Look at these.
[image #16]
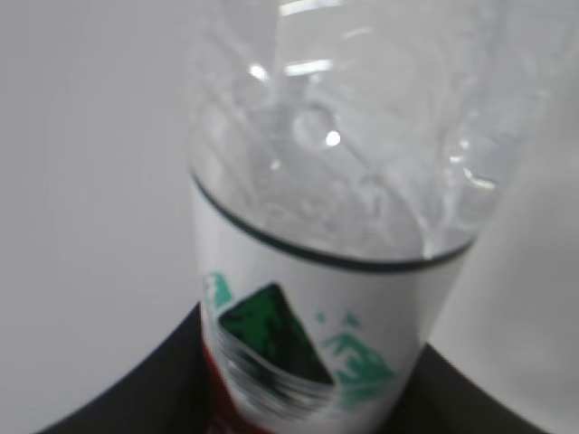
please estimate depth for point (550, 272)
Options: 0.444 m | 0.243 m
0.243 m
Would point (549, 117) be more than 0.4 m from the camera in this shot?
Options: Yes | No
No
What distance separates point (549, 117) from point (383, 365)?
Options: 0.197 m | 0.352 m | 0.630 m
0.197 m
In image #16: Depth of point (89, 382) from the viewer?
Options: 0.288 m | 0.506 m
0.288 m
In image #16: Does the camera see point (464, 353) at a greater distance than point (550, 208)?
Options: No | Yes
Yes
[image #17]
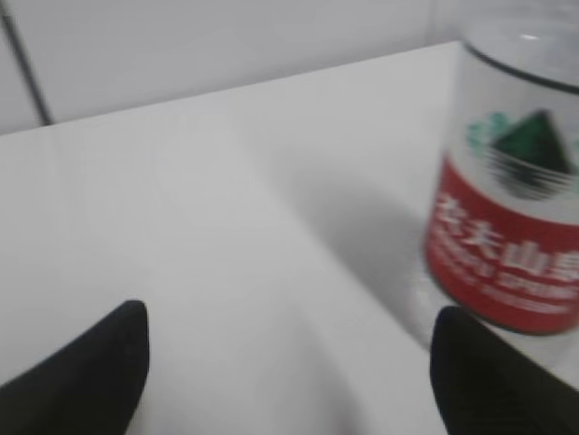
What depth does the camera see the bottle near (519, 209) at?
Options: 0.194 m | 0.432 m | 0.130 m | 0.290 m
0.130 m
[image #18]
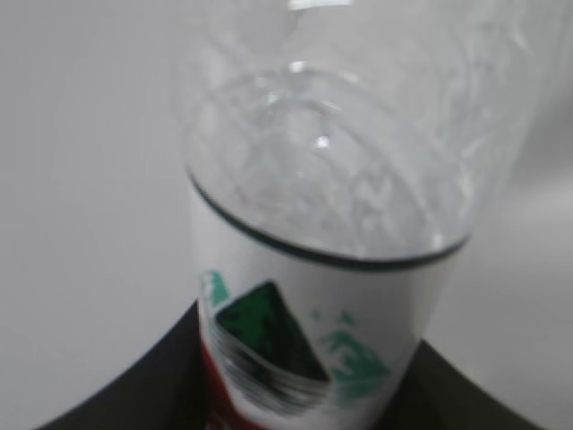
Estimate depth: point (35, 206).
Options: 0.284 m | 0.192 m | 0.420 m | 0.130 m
0.284 m
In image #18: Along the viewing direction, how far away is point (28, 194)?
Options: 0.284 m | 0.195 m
0.284 m
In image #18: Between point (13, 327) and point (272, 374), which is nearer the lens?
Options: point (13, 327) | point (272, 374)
point (272, 374)
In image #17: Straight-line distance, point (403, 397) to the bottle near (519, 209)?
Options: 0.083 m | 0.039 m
0.083 m
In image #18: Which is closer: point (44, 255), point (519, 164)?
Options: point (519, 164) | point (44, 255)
point (519, 164)
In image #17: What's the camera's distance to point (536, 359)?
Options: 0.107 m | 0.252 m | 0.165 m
0.165 m
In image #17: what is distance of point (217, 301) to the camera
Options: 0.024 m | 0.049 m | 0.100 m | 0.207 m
0.207 m
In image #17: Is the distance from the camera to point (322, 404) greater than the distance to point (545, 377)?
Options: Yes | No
Yes
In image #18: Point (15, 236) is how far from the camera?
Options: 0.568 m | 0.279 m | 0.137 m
0.279 m
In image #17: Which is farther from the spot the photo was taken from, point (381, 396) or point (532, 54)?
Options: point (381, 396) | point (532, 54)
point (381, 396)
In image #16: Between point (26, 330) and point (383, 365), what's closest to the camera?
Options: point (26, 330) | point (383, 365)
point (383, 365)
